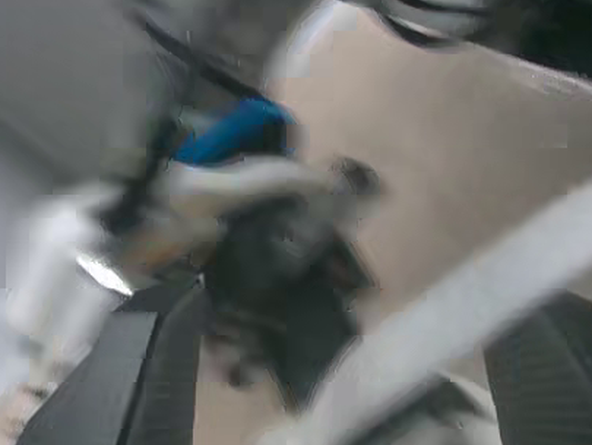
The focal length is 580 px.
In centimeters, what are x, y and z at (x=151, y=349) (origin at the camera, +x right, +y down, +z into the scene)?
(-1.8, 1.6, 7.0)

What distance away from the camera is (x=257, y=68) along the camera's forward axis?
25.1cm

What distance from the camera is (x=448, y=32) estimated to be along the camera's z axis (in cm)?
32.4

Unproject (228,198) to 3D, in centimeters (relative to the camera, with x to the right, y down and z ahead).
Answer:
(-2.0, -0.7, 17.6)

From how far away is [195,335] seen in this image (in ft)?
0.288

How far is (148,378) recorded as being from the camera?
2.60 inches

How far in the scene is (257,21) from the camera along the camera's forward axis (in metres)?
0.246

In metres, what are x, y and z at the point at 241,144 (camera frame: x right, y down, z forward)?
(-0.019, -0.027, 0.203)

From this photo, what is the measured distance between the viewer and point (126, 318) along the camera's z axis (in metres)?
0.077

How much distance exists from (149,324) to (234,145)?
13.4 centimetres

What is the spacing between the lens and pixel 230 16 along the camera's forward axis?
0.235 meters

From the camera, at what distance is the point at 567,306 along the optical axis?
80 mm

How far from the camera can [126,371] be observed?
0.066 m
